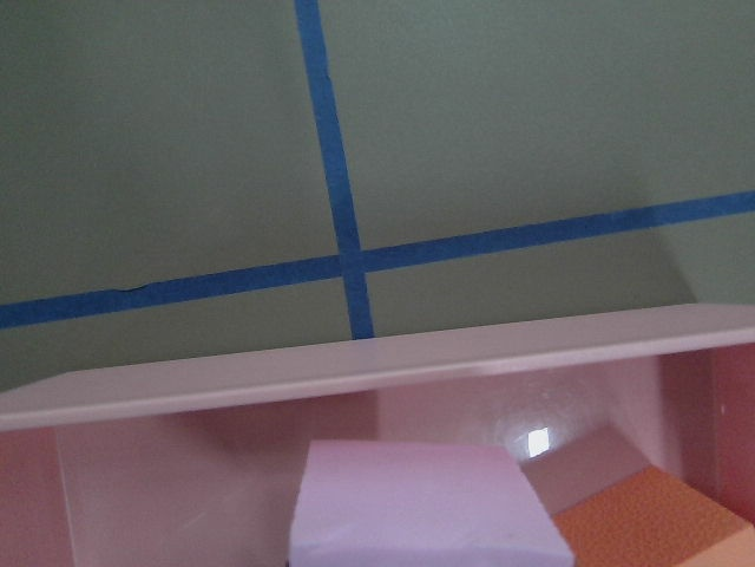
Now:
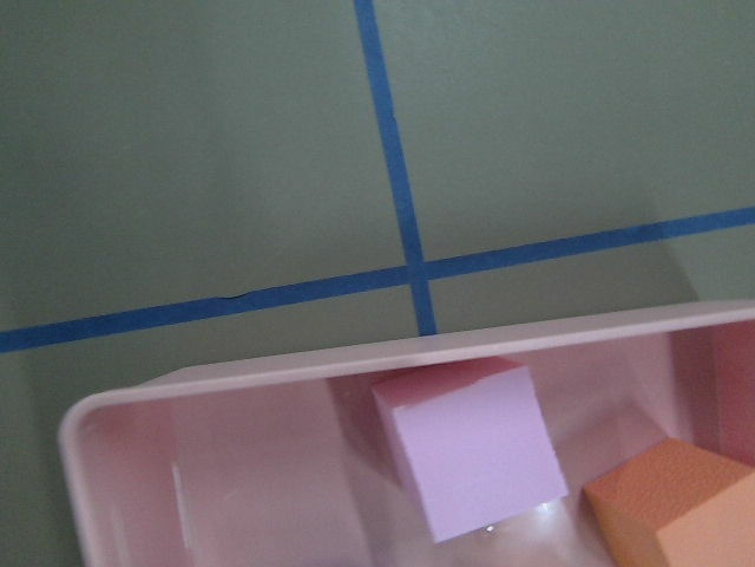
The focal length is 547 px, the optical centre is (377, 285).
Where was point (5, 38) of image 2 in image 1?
out of view
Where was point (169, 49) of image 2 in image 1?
out of view
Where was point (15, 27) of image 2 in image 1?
out of view
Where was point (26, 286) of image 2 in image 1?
out of view
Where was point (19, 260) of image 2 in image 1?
out of view
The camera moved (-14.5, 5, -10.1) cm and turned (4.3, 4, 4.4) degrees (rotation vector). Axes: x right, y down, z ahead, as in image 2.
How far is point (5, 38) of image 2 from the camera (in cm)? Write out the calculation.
Same point in image 1: out of view, so can't triangulate
Depth by eye ≈ 28.4 cm
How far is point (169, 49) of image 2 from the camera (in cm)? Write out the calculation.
Same point in image 1: out of view, so can't triangulate
Depth by eye ≈ 29.8 cm
